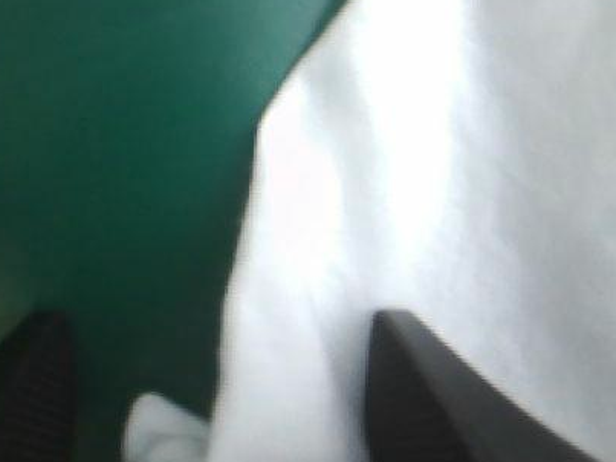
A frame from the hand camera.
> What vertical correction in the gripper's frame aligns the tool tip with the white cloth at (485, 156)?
up by 3.1 cm
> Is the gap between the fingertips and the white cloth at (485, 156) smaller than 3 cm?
no
